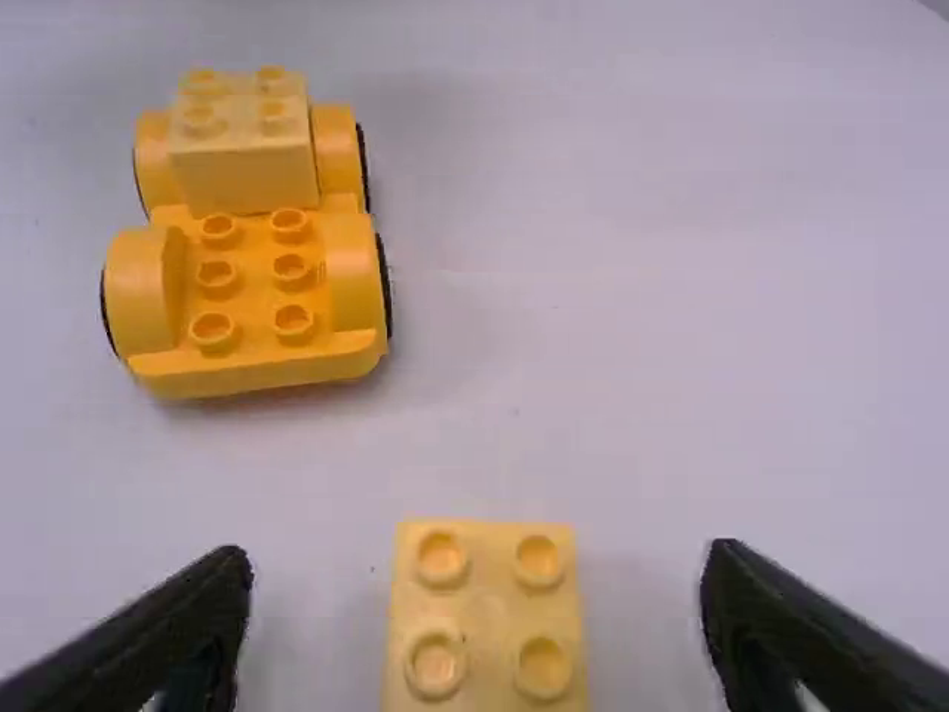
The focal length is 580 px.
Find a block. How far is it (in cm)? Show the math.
Pixel: (485, 626)
Opposite edges: (389, 615), (580, 615)
Size in the image = 580 - 389 = 191 px
True size ≈ 3.2 cm
Distance = focal length * true size / size in the image = 580 * 3.2 / 191 = 9.7 cm
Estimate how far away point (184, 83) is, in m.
0.148
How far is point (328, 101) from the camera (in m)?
0.221
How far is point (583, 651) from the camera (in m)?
0.095
